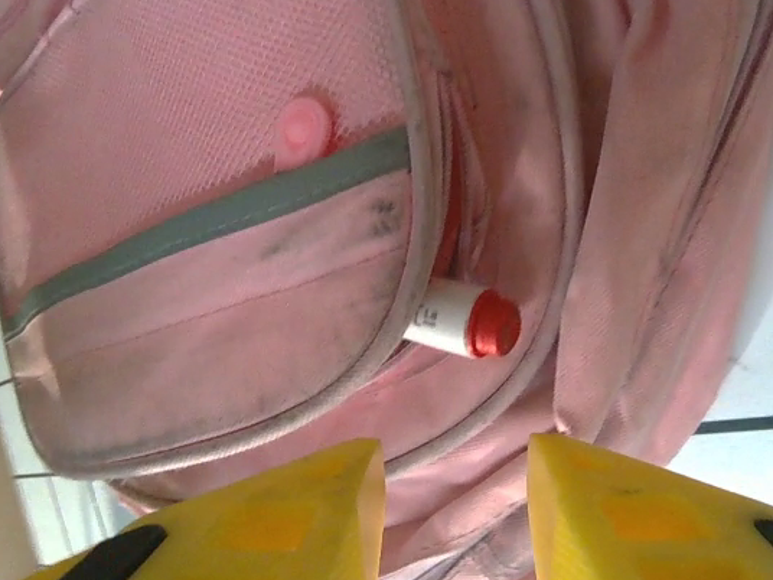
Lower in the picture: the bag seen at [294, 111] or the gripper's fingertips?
The gripper's fingertips
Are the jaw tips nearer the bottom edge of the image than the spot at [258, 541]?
No
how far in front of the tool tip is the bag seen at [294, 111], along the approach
About 70 millimeters
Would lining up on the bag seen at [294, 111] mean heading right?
No
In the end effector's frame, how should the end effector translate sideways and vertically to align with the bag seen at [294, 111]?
Left by 38 millimeters / up by 42 millimeters
